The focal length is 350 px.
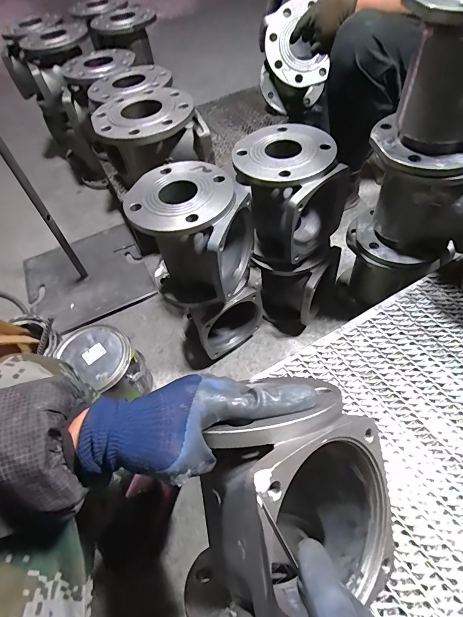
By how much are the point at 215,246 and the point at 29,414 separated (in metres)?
0.342

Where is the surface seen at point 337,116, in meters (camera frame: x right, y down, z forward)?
(0.240, -0.434, 0.787)

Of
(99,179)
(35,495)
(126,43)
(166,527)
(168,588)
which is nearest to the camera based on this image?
(35,495)

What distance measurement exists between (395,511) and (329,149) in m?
0.547

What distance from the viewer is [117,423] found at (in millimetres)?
269

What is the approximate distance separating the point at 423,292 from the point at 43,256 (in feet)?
3.377

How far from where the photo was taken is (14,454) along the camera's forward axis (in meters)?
0.233

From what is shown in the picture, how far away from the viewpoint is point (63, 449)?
260 mm

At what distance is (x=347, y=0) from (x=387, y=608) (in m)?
1.053

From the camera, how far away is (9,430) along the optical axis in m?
0.237

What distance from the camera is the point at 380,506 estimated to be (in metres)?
0.308

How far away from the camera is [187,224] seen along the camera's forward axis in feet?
1.715

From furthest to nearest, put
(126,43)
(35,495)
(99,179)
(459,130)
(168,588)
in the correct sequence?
1. (99,179)
2. (126,43)
3. (168,588)
4. (459,130)
5. (35,495)

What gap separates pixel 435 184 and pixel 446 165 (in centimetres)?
3.2

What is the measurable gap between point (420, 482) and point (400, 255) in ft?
1.311

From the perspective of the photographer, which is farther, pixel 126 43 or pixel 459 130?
pixel 126 43

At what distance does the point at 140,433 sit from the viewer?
10.30 inches

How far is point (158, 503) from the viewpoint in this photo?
0.585m

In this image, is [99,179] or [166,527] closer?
[166,527]

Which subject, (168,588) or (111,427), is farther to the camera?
(168,588)

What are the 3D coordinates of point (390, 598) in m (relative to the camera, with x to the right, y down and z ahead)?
(0.182, 0.332, 0.398)

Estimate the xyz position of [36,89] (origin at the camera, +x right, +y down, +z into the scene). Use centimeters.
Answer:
(-59.1, -66.3, 105.4)

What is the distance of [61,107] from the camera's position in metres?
1.013
